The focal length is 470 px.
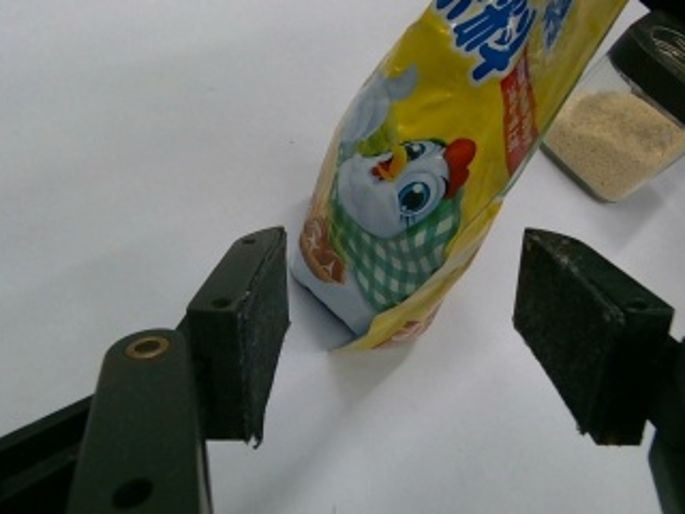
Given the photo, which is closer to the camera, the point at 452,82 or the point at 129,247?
the point at 452,82

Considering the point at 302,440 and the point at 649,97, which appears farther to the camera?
the point at 649,97

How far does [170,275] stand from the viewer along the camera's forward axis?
0.180 metres

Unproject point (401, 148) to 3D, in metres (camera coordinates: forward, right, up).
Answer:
(0.133, 0.017, 0.031)

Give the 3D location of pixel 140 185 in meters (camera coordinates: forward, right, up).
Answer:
(0.195, -0.084, 0.030)

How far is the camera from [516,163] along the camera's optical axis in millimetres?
98

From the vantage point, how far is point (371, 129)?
14.1 cm

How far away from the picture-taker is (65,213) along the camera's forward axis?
0.589ft

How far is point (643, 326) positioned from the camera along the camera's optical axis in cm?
7.0

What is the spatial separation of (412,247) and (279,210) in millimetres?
97

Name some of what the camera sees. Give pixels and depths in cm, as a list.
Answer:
- jar (643, 118): 24.9 cm

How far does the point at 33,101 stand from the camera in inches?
7.83

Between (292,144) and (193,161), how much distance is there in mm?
50

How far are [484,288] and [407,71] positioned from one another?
5.08 inches

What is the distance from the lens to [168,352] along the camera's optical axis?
0.233 ft

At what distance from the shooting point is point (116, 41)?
0.230 metres

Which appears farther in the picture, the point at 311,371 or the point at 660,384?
the point at 311,371

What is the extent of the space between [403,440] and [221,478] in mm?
68
